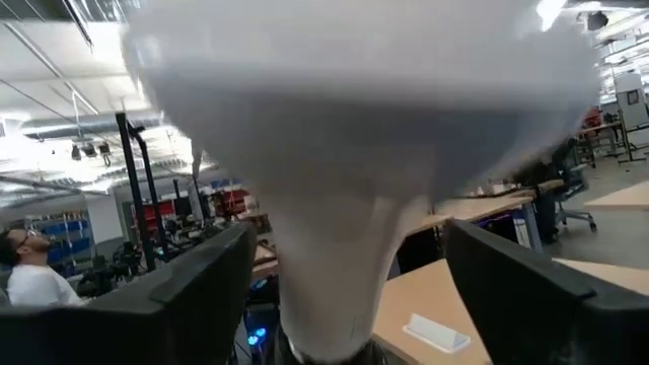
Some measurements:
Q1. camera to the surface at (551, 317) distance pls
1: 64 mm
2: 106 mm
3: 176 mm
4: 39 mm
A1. 1

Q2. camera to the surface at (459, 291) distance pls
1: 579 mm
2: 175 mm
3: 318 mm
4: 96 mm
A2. 4

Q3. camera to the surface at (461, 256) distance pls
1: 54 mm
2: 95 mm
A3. 2

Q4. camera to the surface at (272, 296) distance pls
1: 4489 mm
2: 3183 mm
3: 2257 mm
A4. 3

